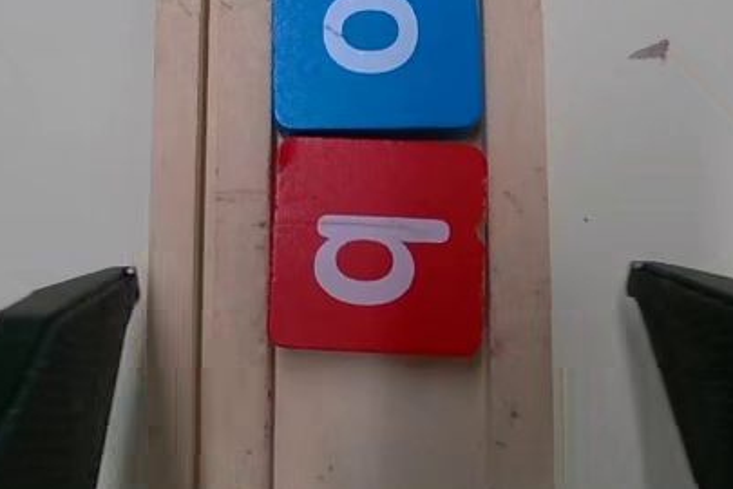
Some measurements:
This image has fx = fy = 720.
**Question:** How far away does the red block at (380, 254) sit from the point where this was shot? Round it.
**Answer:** About 10 centimeters from the camera.

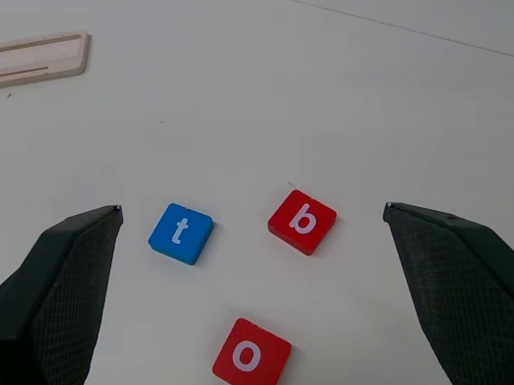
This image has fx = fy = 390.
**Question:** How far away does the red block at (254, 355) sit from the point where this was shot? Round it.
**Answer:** About 20 centimeters from the camera.

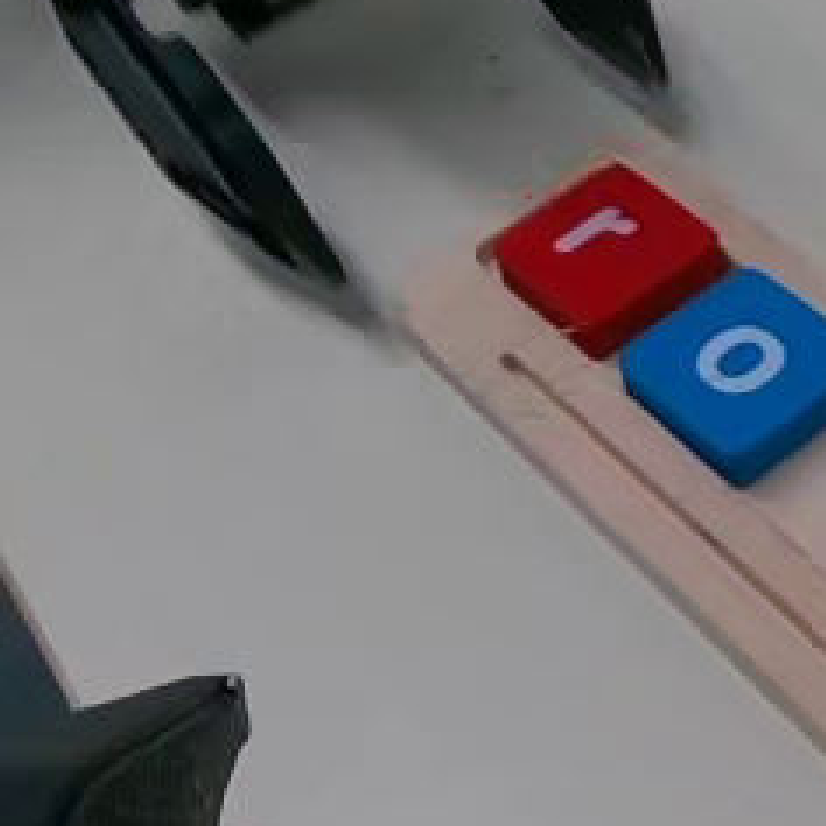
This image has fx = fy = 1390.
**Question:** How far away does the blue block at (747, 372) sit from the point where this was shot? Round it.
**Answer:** About 23 centimeters from the camera.

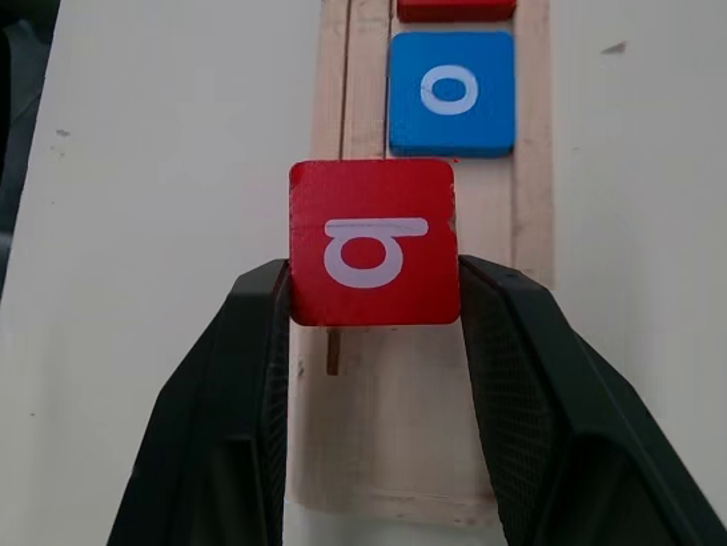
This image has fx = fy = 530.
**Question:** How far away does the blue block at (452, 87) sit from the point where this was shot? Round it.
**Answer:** About 14 centimeters from the camera.

